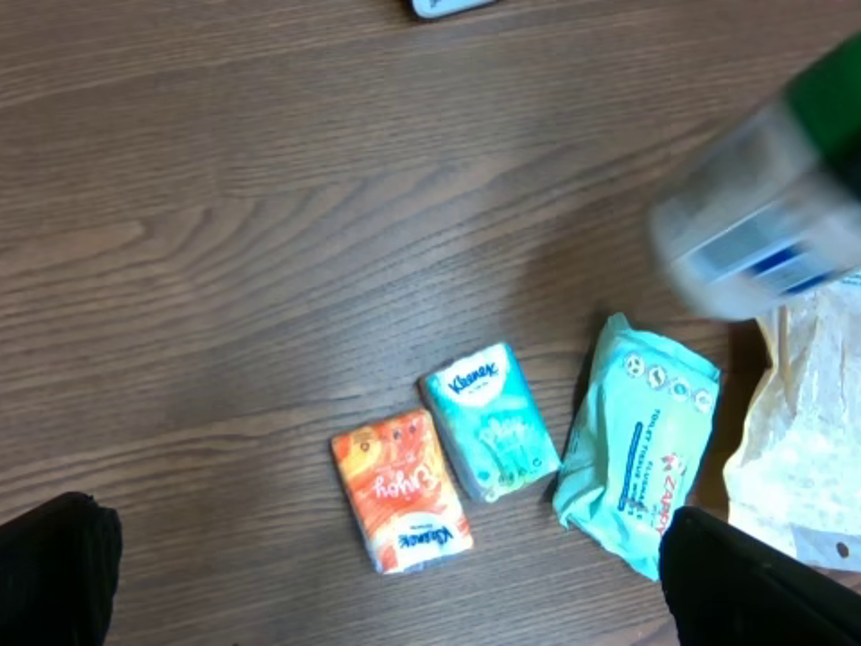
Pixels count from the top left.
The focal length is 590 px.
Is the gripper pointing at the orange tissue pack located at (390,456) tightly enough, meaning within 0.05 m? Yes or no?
no
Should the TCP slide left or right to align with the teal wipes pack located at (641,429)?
right
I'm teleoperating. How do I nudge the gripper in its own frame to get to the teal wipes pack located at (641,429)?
right by 0.14 m; down by 0.12 m; forward by 0.19 m
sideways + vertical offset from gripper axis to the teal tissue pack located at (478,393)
right by 0.05 m; down by 0.09 m
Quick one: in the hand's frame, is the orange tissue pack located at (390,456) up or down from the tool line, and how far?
down by 0.12 m
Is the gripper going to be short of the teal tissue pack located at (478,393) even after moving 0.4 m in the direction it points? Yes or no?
no
